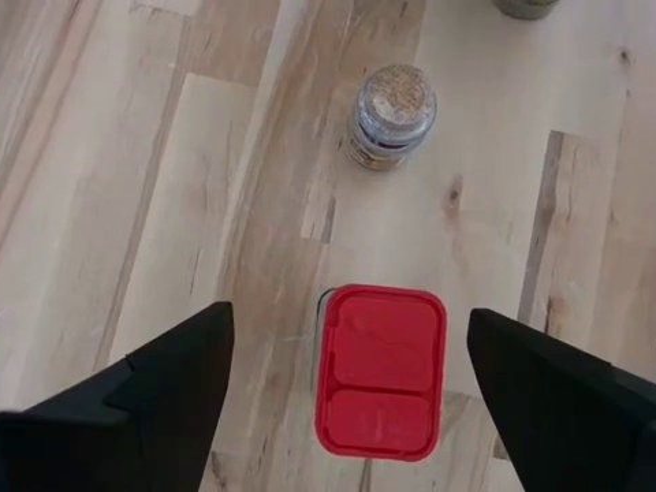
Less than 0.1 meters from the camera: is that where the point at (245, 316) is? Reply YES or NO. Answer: NO.
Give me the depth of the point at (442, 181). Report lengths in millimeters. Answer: ~265 millimeters.
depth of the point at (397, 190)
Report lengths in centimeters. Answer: ~26.3 centimeters.
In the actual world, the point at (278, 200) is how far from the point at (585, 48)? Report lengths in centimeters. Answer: ~21.5 centimeters.
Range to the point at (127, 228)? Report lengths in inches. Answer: ~9.8 inches.
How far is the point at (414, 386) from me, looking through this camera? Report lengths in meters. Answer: ~0.170 meters.
